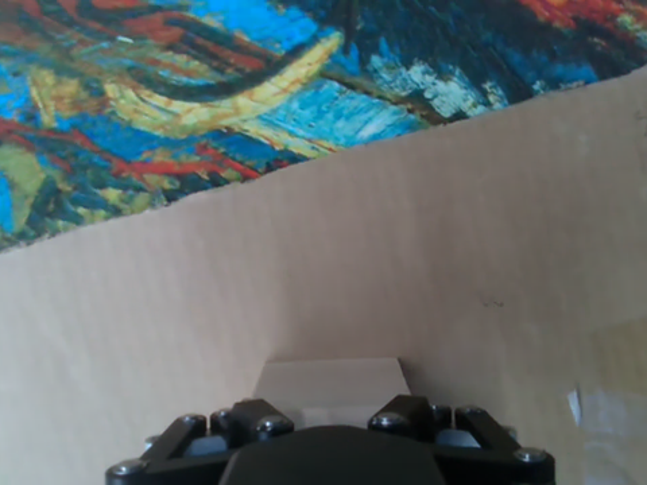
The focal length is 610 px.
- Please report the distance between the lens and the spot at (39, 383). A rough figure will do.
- Close to 28 centimeters.
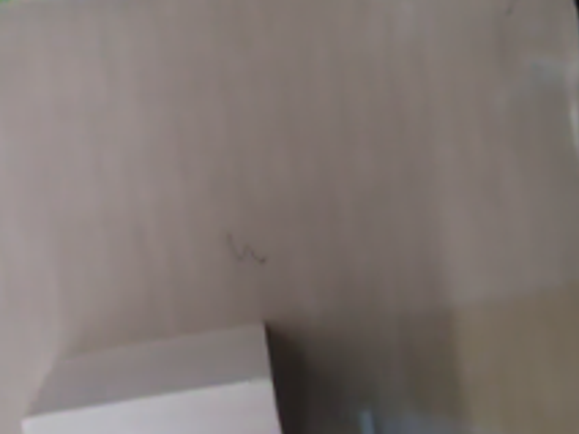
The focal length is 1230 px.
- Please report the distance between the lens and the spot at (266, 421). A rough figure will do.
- Close to 29 centimeters.
